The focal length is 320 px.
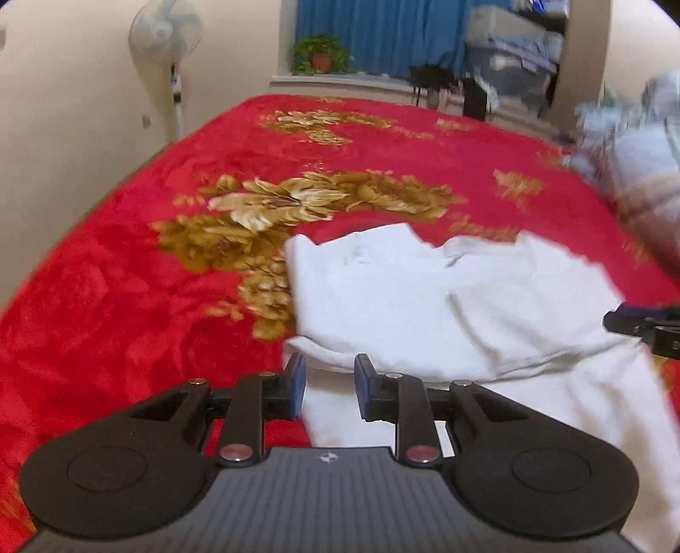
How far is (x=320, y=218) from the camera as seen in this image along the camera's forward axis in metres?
0.443

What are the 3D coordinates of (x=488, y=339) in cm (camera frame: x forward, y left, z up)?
(25.8, -14.2, -5.0)

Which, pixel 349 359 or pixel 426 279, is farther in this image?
pixel 426 279

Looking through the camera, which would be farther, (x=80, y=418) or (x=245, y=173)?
(x=245, y=173)

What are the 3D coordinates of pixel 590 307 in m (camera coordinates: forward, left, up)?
(0.323, -0.353, -0.033)

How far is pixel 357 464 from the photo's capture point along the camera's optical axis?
0.057 metres

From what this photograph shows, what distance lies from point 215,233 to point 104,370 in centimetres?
23.1

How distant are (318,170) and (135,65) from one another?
163.2 centimetres

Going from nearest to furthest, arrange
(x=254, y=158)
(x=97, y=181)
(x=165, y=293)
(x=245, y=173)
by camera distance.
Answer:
(x=165, y=293) < (x=245, y=173) < (x=254, y=158) < (x=97, y=181)

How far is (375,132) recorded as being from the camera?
0.847 meters

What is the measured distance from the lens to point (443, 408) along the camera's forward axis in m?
0.089

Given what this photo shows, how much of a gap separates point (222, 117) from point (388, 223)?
807 mm

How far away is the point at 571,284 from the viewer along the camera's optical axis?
35.6cm

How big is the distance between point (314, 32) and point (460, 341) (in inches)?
99.35

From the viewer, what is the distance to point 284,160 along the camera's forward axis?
62.3 cm

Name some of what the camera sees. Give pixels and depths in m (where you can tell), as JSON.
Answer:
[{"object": "small white shirt", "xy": [425, 297], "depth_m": 0.303}, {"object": "red flowered bedspread", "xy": [127, 297], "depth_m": 0.294}, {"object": "standing fan", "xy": [166, 33]}, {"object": "plaid quilt", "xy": [638, 169]}, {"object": "potted plant", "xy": [322, 55], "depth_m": 1.737}]

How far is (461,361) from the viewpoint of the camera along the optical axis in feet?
0.811

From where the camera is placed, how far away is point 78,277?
12.06 inches
